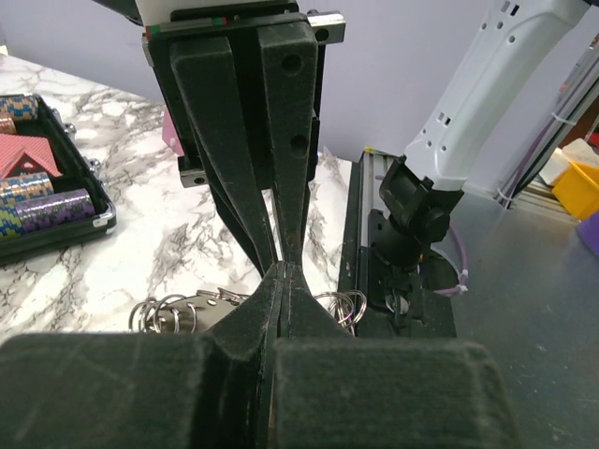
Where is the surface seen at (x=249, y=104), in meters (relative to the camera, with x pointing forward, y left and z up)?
(0.146, 0.021, 0.050)

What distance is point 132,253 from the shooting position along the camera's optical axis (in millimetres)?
413

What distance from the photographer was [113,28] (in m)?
0.66

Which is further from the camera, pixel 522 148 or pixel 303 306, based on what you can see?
pixel 522 148

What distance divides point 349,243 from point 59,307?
13.92 inches

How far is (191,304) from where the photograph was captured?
0.34 meters

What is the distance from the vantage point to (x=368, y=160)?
2.371 ft

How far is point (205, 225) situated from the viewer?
0.48 metres

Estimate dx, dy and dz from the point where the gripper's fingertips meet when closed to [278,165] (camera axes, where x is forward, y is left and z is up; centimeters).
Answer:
(0.2, 0.3, 4.5)

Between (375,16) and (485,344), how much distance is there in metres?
0.52

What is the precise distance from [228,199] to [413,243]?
348mm

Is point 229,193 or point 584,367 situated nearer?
point 229,193

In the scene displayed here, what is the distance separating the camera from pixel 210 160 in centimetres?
14.8

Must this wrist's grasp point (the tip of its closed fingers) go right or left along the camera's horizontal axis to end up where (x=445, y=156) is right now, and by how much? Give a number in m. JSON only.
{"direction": "right", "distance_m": 0.154}

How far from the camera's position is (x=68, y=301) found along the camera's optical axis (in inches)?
13.85

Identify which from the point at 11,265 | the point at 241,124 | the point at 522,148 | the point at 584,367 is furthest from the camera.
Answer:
the point at 522,148

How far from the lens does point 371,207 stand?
60.5 centimetres

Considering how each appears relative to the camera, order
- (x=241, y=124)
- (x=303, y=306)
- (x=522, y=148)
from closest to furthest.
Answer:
(x=303, y=306) < (x=241, y=124) < (x=522, y=148)

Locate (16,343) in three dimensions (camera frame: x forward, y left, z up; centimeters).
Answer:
(3.3, 2.6, -1.1)

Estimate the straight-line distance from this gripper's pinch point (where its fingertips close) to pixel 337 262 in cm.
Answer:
34.7

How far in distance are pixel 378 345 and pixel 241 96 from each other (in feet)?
0.42

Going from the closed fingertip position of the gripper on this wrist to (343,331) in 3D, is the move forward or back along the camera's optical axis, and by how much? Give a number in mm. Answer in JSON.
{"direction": "back", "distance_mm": 65}

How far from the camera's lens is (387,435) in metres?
0.03

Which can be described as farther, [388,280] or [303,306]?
[388,280]

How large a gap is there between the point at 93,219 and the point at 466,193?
2.119 ft

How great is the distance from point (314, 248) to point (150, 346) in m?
0.47

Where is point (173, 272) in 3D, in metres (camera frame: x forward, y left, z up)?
(0.409, 0.144, -0.049)
